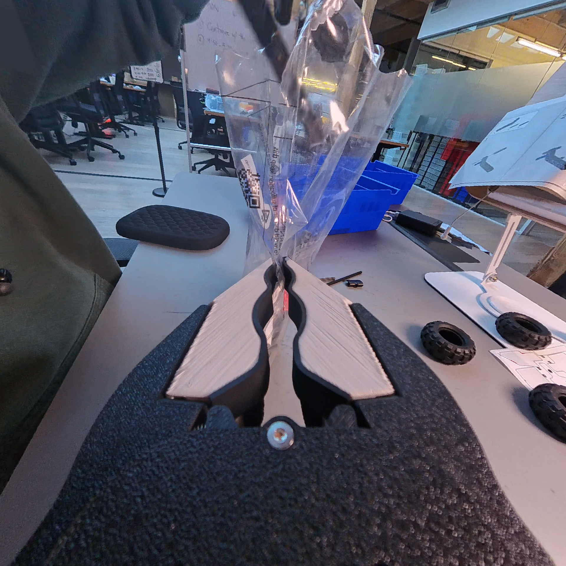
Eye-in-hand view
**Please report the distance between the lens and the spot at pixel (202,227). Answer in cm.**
42.4 centimetres

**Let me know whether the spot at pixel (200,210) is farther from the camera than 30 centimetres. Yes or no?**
yes

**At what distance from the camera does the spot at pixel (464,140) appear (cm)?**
415.5 centimetres

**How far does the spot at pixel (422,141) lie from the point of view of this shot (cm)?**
498.0 centimetres

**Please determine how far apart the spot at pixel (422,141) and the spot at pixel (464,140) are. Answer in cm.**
99.2 centimetres

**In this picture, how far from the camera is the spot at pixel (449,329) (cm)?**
29.2 centimetres

